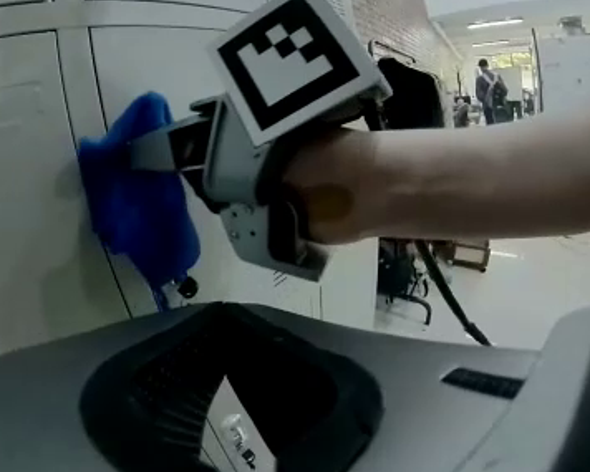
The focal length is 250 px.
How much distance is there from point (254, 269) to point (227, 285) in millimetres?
47

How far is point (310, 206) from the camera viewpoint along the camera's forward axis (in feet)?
0.477

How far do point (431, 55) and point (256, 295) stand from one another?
160.12 inches

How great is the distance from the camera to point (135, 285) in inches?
8.99

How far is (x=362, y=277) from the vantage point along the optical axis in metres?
0.674

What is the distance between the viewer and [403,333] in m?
1.438

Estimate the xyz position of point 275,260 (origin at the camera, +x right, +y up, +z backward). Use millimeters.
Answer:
(-12, -16, -159)

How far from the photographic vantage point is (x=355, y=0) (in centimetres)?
117.9

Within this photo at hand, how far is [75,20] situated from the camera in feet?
0.358

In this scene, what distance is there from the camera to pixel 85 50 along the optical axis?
0.127 metres

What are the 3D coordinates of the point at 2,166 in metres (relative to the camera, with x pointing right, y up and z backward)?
(-0.227, 0.041, -0.107)

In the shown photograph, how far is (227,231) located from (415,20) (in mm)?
3536

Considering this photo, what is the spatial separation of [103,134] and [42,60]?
3.51 inches

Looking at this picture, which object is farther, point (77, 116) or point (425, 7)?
point (425, 7)

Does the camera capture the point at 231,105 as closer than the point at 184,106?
Yes

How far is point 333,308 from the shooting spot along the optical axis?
1.926 ft

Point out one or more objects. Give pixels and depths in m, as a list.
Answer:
- cloth (140, 199): 0.178 m

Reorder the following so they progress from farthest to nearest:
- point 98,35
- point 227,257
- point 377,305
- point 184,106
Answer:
point 377,305
point 227,257
point 184,106
point 98,35
